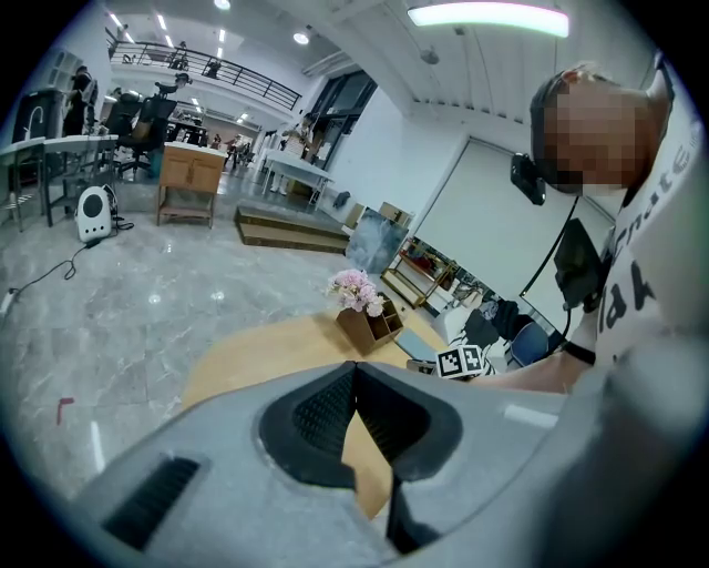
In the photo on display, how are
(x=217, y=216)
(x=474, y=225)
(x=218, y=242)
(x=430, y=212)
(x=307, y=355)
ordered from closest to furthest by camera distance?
(x=307, y=355), (x=218, y=242), (x=217, y=216), (x=474, y=225), (x=430, y=212)

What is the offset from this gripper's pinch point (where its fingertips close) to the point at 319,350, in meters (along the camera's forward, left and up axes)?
(0.333, 0.106, -0.146)

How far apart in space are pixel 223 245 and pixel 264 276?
57.8cm

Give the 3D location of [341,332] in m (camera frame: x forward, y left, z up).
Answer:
(0.542, 0.043, -0.178)

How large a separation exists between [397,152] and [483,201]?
1.671 metres

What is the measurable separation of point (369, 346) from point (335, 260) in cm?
185.5

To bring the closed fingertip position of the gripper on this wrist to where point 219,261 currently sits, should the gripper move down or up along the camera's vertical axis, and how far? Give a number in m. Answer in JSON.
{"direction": "up", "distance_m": 0.202}

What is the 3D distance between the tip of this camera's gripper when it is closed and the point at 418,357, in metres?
0.597

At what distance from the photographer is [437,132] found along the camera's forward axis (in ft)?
6.533

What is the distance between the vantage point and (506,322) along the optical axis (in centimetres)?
162.4

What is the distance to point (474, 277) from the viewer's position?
6.719ft

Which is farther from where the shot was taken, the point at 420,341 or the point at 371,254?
the point at 371,254

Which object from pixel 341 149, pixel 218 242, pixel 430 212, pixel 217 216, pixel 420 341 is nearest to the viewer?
pixel 420 341

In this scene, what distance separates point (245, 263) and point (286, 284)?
426 millimetres

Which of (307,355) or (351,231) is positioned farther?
(351,231)

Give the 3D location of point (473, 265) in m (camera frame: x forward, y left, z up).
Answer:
(2.052, -1.669, 0.186)

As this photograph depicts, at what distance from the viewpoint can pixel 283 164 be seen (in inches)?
96.12

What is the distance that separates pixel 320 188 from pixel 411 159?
1873 mm

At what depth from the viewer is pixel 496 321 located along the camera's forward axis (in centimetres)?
168.6

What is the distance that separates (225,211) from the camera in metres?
1.728

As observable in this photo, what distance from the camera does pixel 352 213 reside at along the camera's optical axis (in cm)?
308.1

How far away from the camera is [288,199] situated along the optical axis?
2.951 meters

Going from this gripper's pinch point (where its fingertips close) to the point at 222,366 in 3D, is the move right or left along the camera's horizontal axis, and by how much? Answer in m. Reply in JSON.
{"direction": "left", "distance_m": 0.291}

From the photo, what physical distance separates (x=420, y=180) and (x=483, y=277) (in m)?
1.722

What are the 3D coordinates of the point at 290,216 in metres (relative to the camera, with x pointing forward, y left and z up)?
(2.295, 0.939, 0.917)

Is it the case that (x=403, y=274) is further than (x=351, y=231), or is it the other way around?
(x=351, y=231)

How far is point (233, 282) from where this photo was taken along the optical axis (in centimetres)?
109.2
